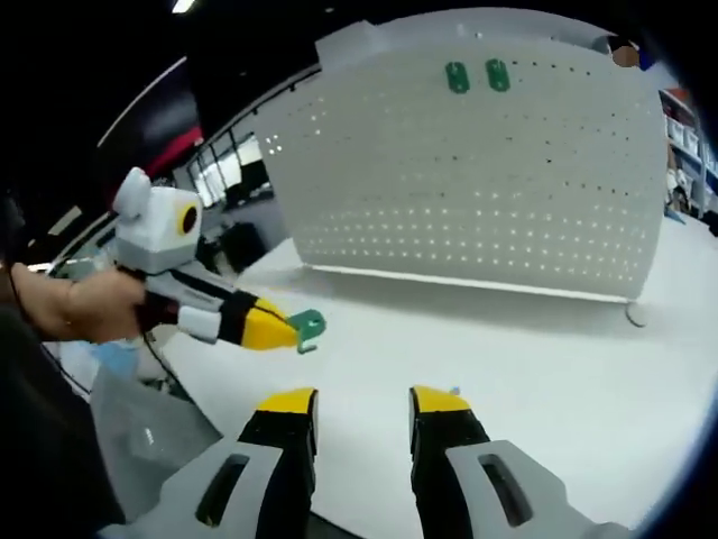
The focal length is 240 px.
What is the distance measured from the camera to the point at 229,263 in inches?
100.87

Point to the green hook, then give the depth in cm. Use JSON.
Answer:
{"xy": [306, 326], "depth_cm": 18.4}

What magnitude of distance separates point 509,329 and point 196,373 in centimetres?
51.8

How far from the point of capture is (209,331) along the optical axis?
140 mm

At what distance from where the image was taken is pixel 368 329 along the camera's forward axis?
347 mm

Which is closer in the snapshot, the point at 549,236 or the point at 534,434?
the point at 534,434

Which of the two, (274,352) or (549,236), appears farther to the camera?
(274,352)

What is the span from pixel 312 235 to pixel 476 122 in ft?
1.227

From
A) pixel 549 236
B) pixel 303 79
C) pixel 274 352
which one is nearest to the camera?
pixel 549 236

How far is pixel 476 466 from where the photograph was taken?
0.043 meters

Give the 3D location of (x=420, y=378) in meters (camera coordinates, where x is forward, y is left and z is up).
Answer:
(0.254, -0.066, -0.118)

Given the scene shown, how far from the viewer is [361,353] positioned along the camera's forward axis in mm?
310

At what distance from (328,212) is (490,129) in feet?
1.020

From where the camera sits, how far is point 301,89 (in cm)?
29.2

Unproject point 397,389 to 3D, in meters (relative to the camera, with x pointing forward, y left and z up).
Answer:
(0.251, -0.040, -0.128)

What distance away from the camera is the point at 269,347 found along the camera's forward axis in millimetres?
165

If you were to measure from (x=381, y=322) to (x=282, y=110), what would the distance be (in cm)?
40.8

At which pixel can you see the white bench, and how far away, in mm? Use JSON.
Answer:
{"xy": [539, 371], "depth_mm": 205}

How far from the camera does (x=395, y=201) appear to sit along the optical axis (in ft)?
1.144
